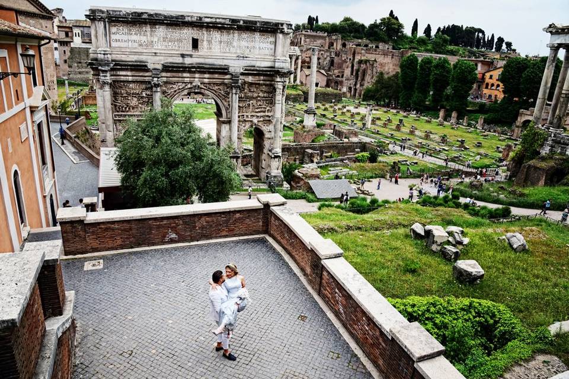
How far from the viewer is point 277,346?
649 centimetres

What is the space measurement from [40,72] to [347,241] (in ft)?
44.3

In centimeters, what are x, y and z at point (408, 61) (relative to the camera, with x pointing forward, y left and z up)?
(7556, -2368, 2447)

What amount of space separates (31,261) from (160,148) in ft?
33.8

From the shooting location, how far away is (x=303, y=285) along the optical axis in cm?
816

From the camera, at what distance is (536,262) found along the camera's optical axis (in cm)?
1331

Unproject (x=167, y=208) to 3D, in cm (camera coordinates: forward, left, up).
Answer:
(926, 274, -45)

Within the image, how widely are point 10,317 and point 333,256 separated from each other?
205 inches

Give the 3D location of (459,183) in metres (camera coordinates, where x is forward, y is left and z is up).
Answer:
(33.44, -14.73, 0.48)

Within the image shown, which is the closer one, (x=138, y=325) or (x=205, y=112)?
(x=138, y=325)

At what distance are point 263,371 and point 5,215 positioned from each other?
7795 millimetres

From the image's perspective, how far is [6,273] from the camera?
4359 millimetres

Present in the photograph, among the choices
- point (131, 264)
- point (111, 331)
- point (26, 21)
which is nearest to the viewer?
point (111, 331)

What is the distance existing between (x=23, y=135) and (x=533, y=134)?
120 ft

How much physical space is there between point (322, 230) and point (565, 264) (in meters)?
8.27

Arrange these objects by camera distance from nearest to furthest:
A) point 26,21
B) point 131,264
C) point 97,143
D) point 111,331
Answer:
1. point 111,331
2. point 131,264
3. point 26,21
4. point 97,143

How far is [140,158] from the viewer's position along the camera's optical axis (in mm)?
15516

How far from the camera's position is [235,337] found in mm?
6637

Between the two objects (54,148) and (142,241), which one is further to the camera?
(54,148)

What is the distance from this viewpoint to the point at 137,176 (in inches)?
626

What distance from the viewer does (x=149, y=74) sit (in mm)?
23141

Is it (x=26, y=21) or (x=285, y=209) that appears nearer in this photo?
(x=285, y=209)

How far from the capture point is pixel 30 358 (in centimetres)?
420
